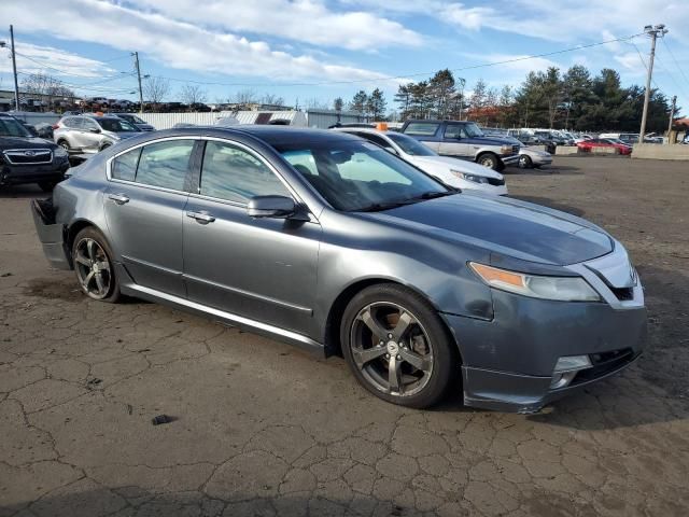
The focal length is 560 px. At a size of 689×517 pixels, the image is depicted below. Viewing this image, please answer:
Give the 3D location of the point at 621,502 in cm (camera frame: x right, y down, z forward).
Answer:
(125, 110, 251)

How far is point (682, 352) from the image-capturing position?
13.4 ft

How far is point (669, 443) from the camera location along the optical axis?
2.96m

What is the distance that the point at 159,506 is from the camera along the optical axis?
7.99 feet

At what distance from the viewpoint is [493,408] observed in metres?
2.95

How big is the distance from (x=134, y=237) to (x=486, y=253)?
2.78 m

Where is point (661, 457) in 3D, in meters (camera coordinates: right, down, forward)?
(1.61, 1.01, 2.84)

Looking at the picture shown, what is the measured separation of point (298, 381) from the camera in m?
3.60

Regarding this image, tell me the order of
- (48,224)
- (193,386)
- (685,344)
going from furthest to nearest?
(48,224), (685,344), (193,386)

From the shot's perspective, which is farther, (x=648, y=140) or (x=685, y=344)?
(x=648, y=140)

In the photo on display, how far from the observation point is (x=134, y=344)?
4.12m

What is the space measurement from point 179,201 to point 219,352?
114cm

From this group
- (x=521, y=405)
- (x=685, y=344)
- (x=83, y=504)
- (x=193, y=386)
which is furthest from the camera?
(x=685, y=344)

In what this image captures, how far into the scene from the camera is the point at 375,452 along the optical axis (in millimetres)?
2844

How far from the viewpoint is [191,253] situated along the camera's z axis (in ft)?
13.1

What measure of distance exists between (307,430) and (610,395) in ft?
6.25

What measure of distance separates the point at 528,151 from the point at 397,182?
786 inches

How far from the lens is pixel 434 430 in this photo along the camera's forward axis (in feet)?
10.0

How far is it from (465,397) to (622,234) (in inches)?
270

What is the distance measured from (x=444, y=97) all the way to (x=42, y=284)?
76534mm

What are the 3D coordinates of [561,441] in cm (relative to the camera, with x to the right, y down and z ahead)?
(116, 98, 299)

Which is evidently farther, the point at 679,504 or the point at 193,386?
the point at 193,386

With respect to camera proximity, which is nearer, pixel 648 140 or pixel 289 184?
pixel 289 184
